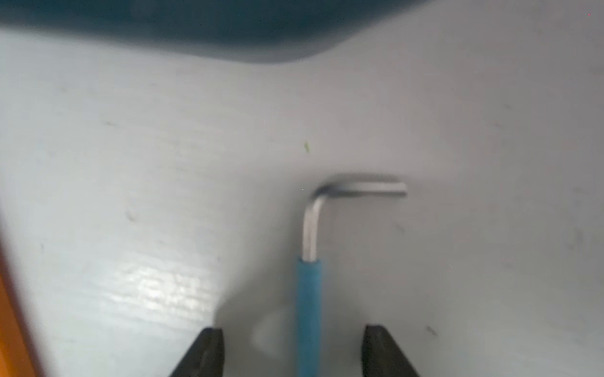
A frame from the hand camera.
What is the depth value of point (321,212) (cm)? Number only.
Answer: 8.7
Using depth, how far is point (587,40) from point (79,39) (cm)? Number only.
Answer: 12.8
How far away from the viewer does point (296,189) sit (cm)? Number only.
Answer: 8.5
